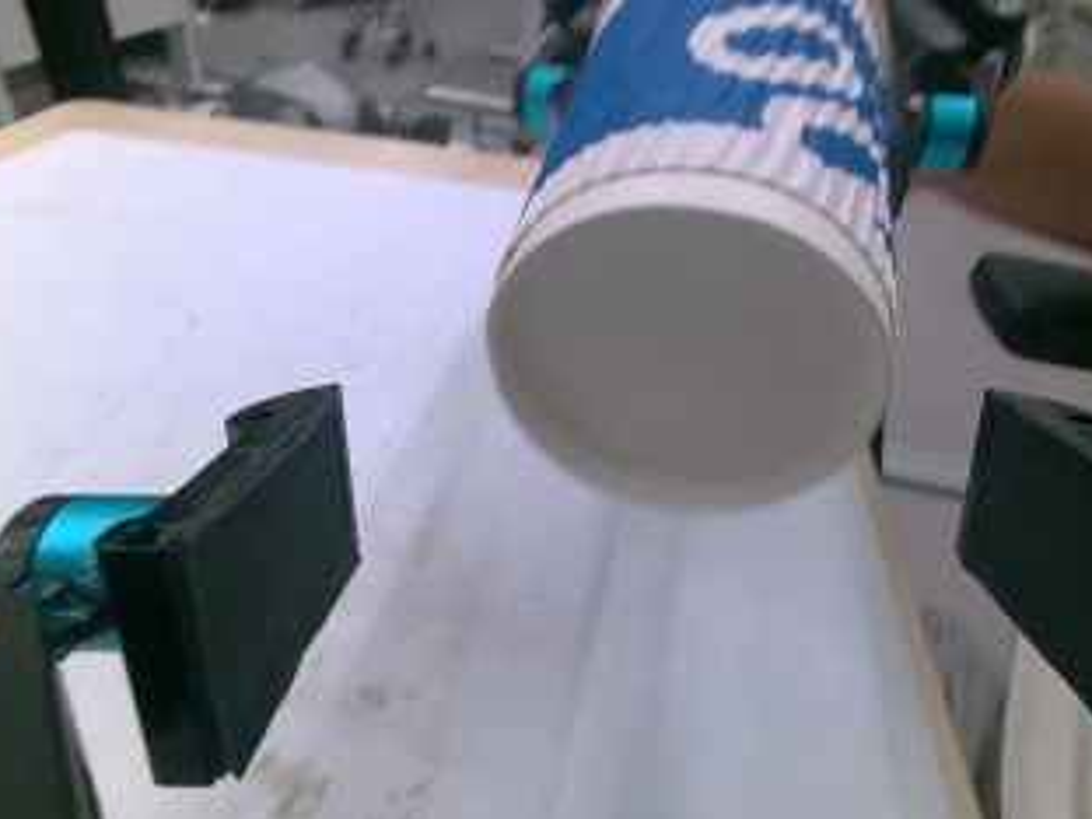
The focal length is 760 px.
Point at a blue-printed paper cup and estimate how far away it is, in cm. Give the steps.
Location: (694, 316)
Edge pixels: (509, 253), (890, 253)
Apparent size = 890 - 509 = 381 px
True size: about 4.9 cm
Depth = focal length * true size / apparent size = 760 * 4.9 / 381 = 9.8 cm
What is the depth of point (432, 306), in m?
0.384
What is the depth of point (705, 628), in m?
0.246
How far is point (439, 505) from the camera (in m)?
0.275
